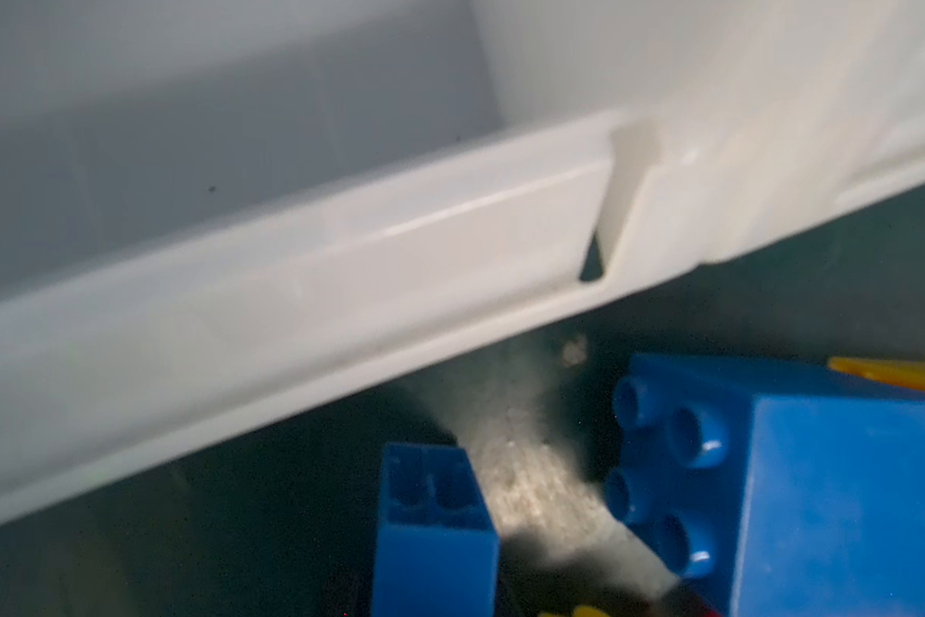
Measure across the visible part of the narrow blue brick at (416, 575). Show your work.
Actual span: about 1.6 cm
Endpoints: (373, 572), (496, 582)
Span in the image = sqrt((496 - 373)^2 + (582 - 572)^2) = 123 px
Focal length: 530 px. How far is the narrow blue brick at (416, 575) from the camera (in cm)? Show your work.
Depth = focal length * actual span / span in the image = 530 * 1.6 / 123 = 6.9 cm
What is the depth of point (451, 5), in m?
0.092
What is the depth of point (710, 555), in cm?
8.0
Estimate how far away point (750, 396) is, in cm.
7.7
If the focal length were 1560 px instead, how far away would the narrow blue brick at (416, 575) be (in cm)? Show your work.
Depth = focal length * actual span / span in the image = 1560 * 1.6 / 123 = 20.3 cm
